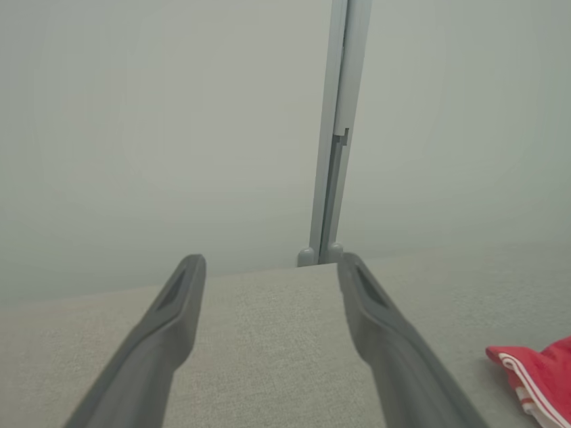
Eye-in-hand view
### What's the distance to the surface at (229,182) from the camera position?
64.6 cm

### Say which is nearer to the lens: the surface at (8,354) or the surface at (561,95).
the surface at (8,354)

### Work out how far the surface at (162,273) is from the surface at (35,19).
45.5 cm

